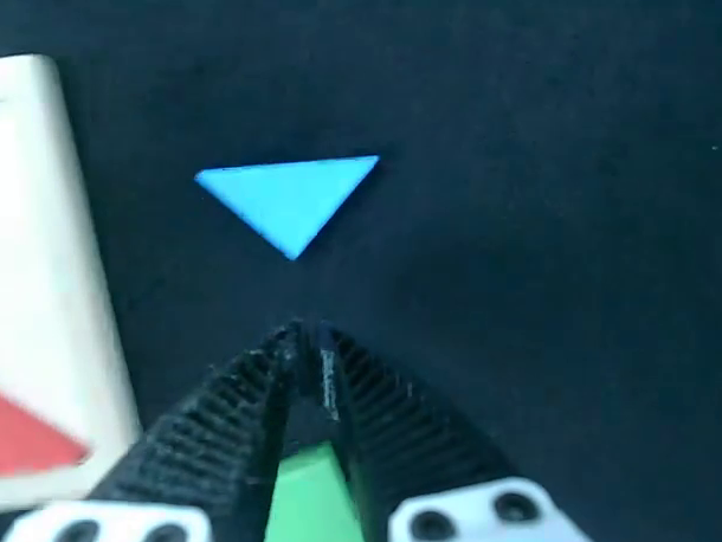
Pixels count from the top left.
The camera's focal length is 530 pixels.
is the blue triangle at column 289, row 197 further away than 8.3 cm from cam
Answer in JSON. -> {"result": true}
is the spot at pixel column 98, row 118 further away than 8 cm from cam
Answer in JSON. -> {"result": true}
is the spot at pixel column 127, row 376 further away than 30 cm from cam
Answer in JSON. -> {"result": false}
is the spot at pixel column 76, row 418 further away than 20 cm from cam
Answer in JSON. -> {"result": false}
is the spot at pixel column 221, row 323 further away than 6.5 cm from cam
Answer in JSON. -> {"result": true}
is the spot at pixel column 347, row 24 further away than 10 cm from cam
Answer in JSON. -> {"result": true}
